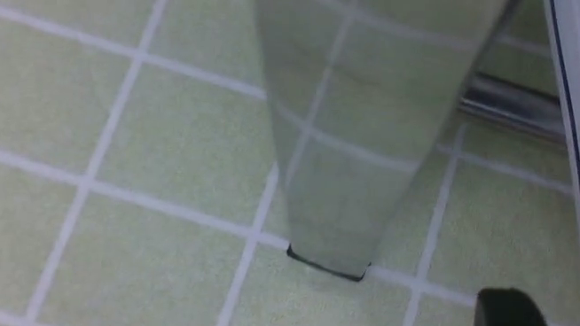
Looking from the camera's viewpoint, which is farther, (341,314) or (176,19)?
(176,19)

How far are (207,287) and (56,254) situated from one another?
0.041 meters

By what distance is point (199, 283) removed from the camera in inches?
8.61

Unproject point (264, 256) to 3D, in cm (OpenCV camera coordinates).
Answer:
(-0.7, 2.6, 22.1)

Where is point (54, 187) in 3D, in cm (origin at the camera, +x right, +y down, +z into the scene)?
(-6.4, 0.7, 22.5)

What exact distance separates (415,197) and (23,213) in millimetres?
108

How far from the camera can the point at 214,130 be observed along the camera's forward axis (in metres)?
0.230

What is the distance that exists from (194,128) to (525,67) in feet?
0.328

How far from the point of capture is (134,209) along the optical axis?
0.224m

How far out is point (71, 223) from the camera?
22.3 cm

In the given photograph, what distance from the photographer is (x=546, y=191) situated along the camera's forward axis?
0.227m

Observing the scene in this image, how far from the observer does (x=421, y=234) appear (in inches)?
8.78

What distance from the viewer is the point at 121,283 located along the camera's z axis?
0.218 meters

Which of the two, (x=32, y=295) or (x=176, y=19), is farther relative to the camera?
(x=176, y=19)

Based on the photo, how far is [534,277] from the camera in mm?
220

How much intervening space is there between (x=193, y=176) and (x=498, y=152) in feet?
0.289

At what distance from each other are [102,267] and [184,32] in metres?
0.072

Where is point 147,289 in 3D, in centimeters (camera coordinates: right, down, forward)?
(-3.8, 3.4, 21.8)

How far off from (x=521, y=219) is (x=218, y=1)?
0.110 m

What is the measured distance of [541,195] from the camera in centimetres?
22.7
